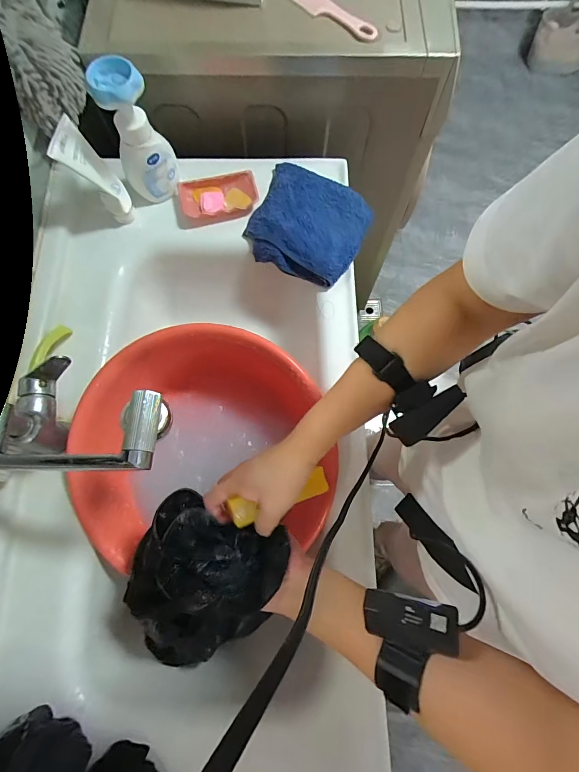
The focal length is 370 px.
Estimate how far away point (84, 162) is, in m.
0.526
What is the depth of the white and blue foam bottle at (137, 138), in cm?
54.7
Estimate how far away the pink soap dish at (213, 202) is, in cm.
62.1
